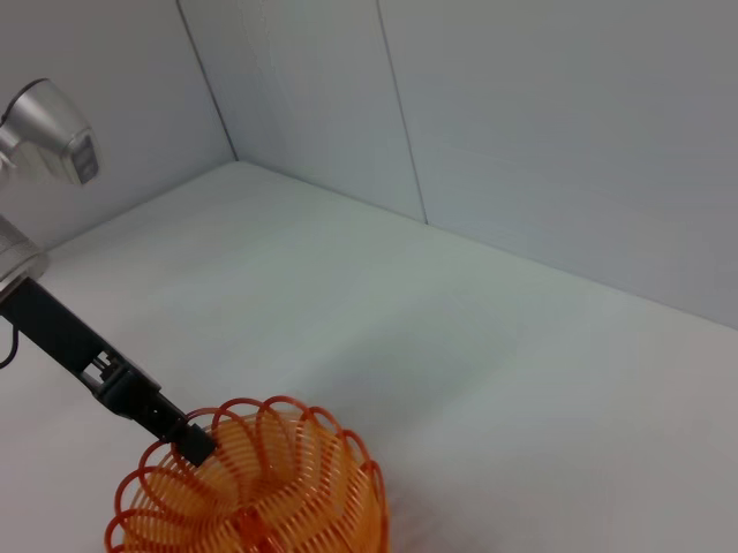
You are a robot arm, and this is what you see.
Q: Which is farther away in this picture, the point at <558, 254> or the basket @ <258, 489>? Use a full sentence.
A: Between the basket @ <258, 489> and the point at <558, 254>, the one that lies farther from the camera is the point at <558, 254>.
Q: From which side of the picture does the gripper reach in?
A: It reaches in from the left side.
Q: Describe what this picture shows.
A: A robot arm with a black gripper reaches from the left to the rim of an orange woven basket on a plain white surface, with pale grey panels behind.
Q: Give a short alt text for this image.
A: A black robot gripper at the looped rim of an orange basket on a white table.
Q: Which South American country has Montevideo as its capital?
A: Montevideo is the capital of Uruguay.
